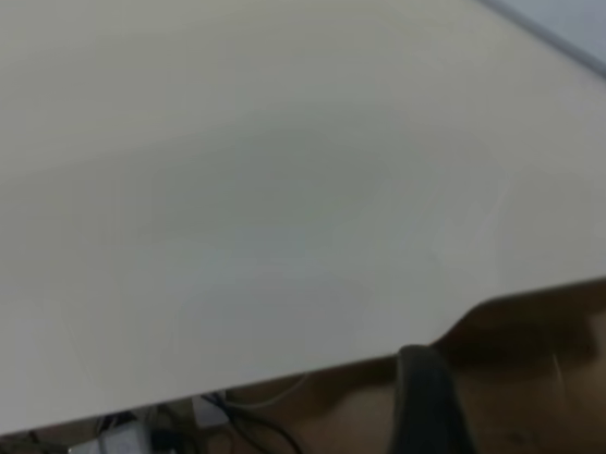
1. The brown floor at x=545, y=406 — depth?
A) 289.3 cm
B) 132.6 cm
B)
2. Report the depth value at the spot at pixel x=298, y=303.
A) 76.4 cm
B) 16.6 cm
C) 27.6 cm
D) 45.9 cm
D)
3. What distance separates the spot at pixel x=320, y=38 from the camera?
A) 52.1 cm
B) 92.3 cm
A)
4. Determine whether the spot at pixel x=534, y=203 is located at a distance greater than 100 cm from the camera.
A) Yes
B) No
B)
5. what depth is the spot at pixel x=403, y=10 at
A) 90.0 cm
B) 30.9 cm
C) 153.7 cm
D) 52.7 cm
D)
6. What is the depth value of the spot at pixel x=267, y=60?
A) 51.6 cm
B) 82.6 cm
A)
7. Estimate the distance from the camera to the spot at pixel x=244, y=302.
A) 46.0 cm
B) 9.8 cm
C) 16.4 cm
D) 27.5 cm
A)
